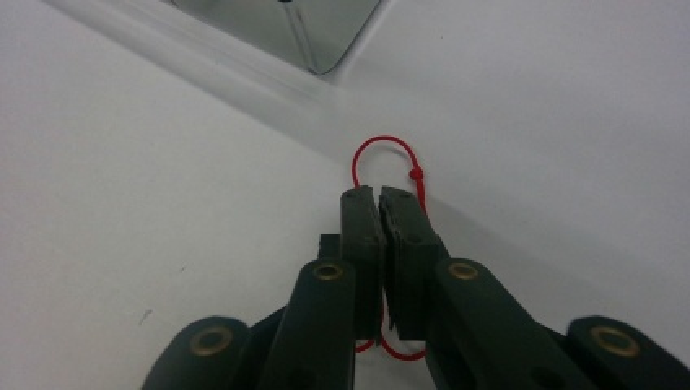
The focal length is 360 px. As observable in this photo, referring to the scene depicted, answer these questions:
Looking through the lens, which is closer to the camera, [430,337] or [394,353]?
[430,337]

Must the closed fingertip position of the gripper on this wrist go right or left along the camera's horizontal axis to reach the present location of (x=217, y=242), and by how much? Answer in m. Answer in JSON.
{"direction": "left", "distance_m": 0.052}

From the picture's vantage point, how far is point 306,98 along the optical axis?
12.9 centimetres

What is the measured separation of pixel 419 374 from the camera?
0.341 feet

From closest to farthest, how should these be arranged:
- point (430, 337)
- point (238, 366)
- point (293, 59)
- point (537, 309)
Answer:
point (238, 366) → point (430, 337) → point (537, 309) → point (293, 59)

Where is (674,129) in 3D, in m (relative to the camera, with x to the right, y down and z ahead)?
(0.104, -0.021, 0.111)

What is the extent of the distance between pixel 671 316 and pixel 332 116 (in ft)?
0.387

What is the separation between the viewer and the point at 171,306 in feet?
0.385

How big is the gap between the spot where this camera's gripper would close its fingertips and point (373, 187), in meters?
0.010

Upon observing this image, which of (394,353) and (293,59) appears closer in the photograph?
(394,353)

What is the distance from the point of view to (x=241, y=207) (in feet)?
0.401

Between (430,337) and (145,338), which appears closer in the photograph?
(430,337)

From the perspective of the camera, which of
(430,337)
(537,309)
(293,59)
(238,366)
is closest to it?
(238,366)

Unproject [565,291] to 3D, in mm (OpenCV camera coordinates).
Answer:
(66, 29, 104)

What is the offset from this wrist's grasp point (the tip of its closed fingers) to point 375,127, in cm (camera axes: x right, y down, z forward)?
(0.2, -3.0, 1.1)

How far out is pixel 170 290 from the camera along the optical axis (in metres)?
0.119

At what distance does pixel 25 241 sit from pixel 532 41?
19.7 centimetres

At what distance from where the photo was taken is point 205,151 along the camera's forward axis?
0.422ft

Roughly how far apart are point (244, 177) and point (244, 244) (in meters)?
0.023

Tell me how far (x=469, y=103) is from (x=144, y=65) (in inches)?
4.98

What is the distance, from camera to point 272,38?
123 millimetres

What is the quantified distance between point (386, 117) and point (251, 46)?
60 mm

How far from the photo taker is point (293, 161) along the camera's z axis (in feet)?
0.406

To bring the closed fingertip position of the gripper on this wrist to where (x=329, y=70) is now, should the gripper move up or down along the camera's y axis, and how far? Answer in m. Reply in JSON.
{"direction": "up", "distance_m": 0.050}

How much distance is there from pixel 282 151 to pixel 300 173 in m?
0.010

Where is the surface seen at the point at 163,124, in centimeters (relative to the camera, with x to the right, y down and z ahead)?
(-6.9, -2.7, 13.4)

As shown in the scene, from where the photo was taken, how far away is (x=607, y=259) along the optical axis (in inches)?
4.13
